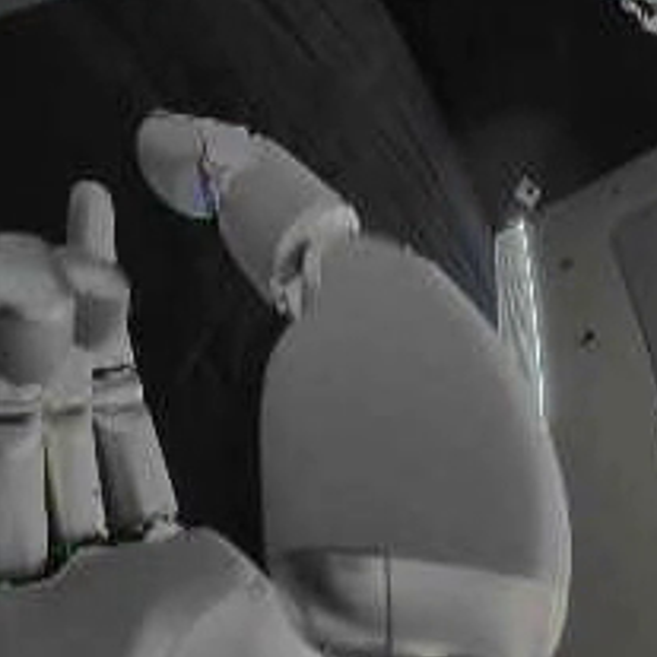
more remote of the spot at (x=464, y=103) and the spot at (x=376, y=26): the spot at (x=464, y=103)
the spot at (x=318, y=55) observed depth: 1.56 meters
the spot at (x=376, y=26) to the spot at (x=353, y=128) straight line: 0.82 meters
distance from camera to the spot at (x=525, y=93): 2.68 meters
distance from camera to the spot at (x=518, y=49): 2.54 meters
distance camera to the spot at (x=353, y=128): 1.69 meters
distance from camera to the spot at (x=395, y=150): 2.03 meters
